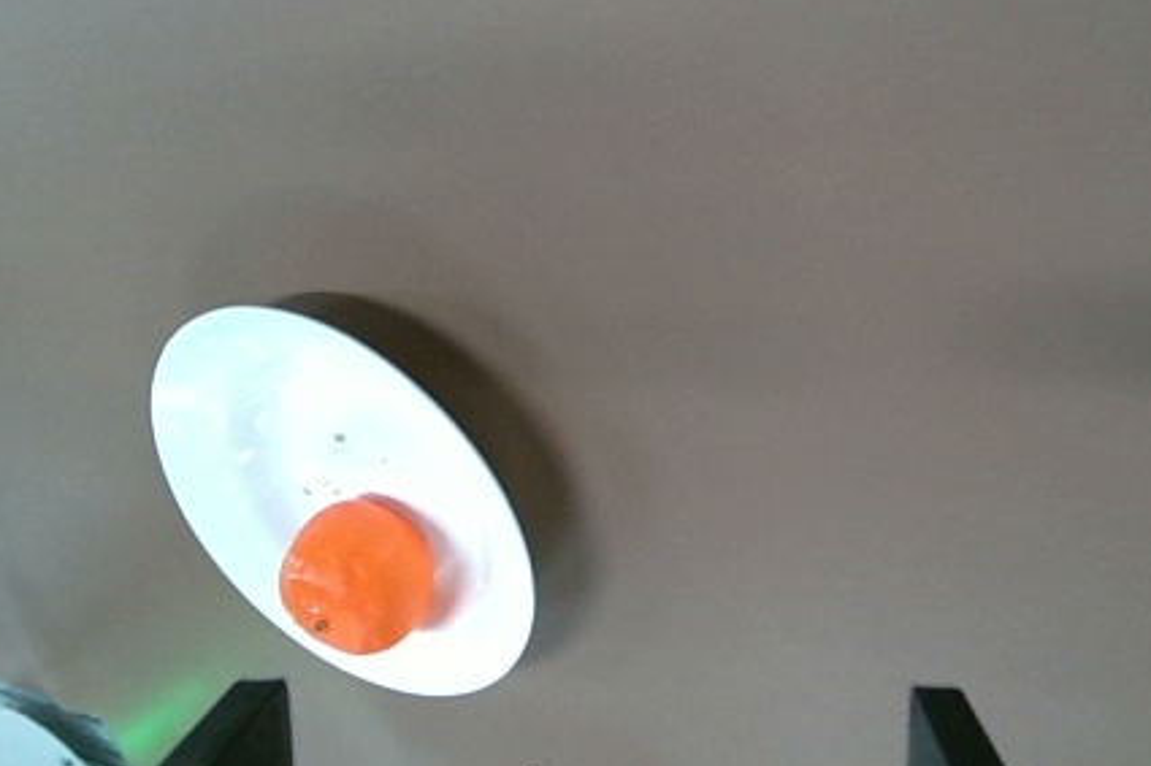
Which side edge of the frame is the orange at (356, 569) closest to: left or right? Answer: Left
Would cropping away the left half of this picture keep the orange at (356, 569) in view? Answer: No
